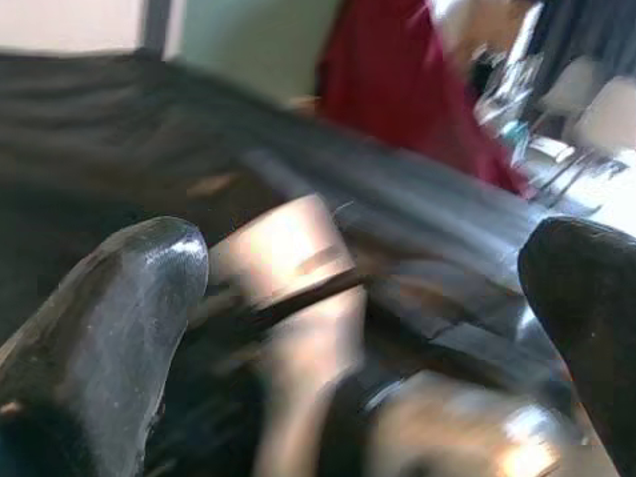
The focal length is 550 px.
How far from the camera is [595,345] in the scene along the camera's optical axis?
8.1 centimetres

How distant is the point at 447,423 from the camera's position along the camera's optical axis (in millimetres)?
204

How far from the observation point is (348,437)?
0.718 feet

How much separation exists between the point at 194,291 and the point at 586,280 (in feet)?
0.217

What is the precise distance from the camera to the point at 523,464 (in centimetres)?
18.5

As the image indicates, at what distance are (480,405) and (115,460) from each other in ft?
0.560

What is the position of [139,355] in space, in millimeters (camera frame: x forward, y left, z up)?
(75, 24, -16)

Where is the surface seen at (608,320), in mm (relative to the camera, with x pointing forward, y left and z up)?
(77, -41, -12)

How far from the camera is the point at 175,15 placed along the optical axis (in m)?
0.896

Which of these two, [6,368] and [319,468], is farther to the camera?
[319,468]

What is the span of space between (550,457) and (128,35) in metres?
0.864

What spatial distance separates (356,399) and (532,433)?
0.226ft

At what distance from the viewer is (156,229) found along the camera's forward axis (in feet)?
0.292

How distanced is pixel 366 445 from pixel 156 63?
2.555 feet

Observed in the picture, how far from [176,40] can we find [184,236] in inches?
36.26

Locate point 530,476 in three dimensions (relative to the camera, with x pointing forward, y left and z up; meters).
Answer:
(0.182, -0.070, -0.079)

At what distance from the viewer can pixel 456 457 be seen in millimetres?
193

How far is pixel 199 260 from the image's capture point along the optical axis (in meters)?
0.102

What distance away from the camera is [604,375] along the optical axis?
0.078 metres
